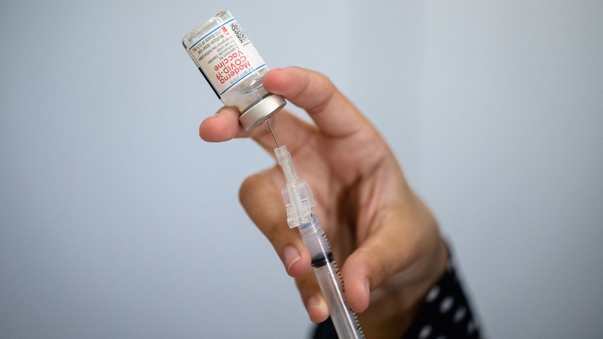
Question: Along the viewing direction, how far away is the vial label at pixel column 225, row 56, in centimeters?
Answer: It's roughly 22.4 centimeters from the lens.

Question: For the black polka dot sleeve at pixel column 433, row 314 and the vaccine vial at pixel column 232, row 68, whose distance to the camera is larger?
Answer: It would be the black polka dot sleeve.

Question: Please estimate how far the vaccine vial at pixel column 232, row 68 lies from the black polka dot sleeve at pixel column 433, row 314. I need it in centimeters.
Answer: Approximately 16.9 centimeters.

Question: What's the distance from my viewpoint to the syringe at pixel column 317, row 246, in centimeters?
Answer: 23.8 centimeters or so.

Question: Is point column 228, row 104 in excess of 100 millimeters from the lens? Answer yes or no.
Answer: Yes

